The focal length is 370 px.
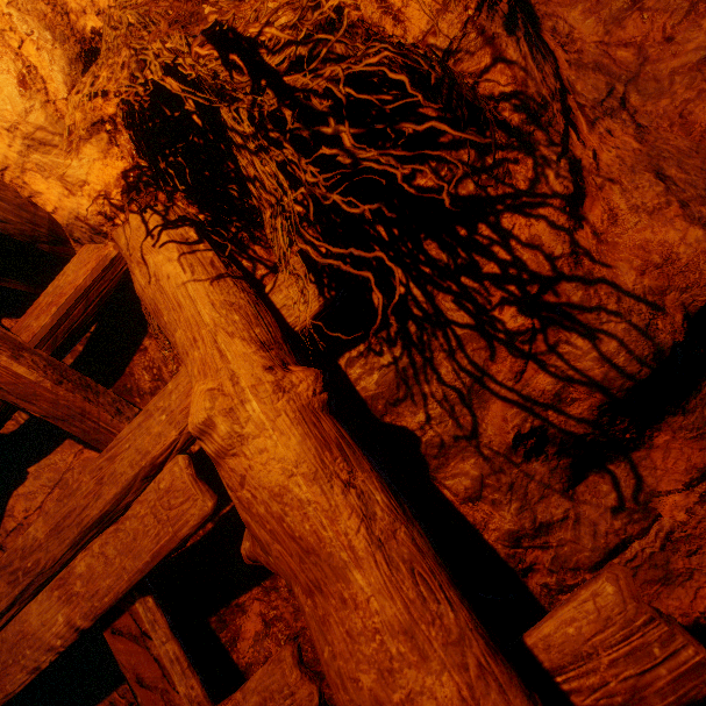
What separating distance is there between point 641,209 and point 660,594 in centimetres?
122

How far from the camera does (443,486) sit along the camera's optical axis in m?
1.33

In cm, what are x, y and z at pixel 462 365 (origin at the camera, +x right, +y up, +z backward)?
(41, -5, -141)

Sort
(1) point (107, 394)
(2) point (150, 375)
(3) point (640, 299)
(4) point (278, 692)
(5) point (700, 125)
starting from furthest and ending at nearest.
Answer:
1. (2) point (150, 375)
2. (1) point (107, 394)
3. (5) point (700, 125)
4. (3) point (640, 299)
5. (4) point (278, 692)

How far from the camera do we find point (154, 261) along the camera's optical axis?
1.23 m

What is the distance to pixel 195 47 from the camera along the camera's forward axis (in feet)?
3.40

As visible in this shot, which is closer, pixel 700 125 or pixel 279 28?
pixel 279 28

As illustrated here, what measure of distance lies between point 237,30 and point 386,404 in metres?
1.22

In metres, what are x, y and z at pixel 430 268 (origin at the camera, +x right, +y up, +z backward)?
(0.31, 0.34, -1.48)

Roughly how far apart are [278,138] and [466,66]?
0.81 metres

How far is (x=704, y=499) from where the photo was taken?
115 cm

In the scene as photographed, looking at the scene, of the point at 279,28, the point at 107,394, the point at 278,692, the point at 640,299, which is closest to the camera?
the point at 279,28

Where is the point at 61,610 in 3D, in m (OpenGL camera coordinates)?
(-1.11, -0.97, -1.41)

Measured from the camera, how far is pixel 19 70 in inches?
46.3

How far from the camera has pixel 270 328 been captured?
1167 mm

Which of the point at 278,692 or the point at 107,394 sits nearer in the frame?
the point at 278,692

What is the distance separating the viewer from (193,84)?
1456 mm

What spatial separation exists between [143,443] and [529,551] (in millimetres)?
1449

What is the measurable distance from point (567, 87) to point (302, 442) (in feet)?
5.02

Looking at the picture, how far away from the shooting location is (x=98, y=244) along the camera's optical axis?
1531mm

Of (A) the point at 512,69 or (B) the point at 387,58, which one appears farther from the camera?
(B) the point at 387,58

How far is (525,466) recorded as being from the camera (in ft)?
4.30

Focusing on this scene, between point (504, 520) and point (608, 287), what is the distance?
843 mm
